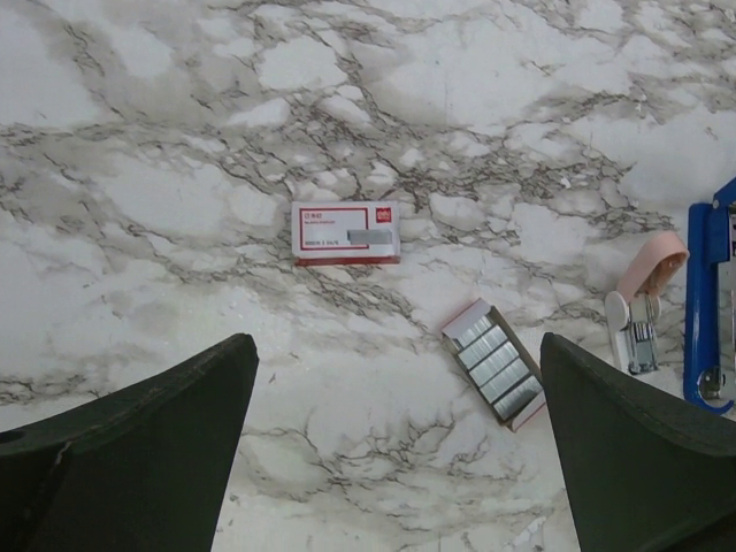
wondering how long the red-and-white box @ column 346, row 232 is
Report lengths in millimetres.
I'd say 67 millimetres.

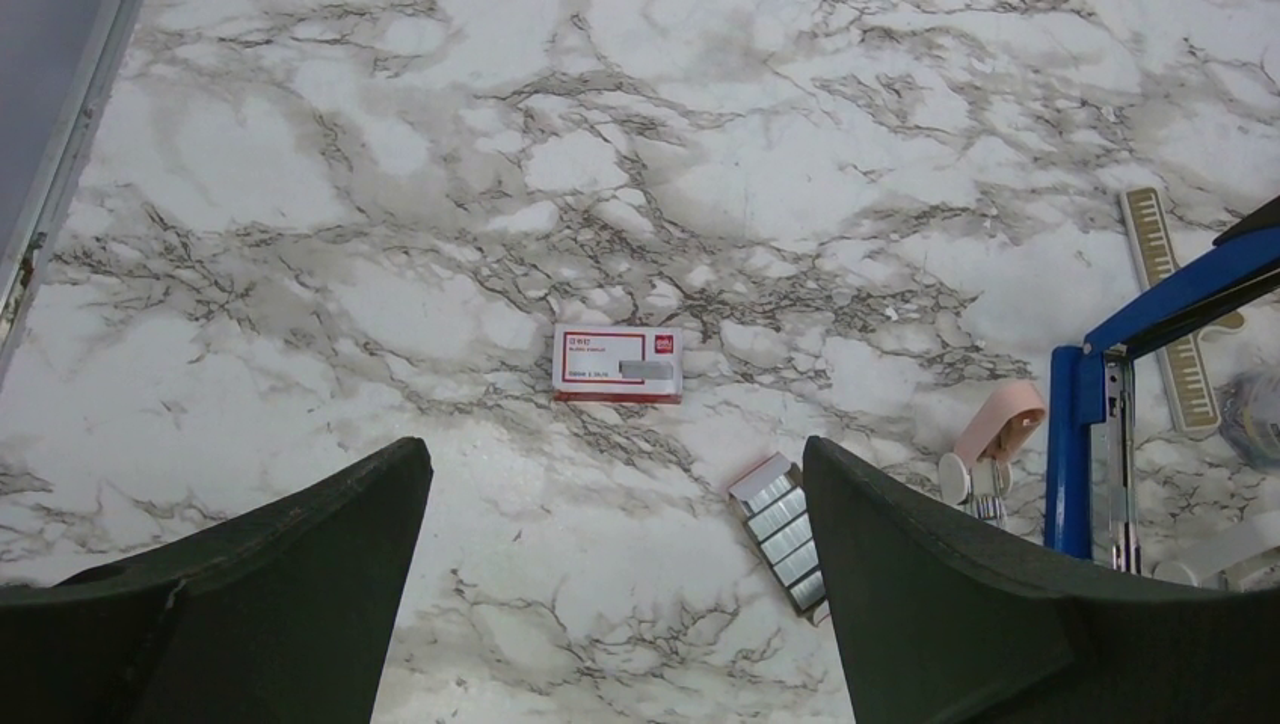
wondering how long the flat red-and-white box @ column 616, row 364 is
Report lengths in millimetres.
I'd say 66 millimetres.

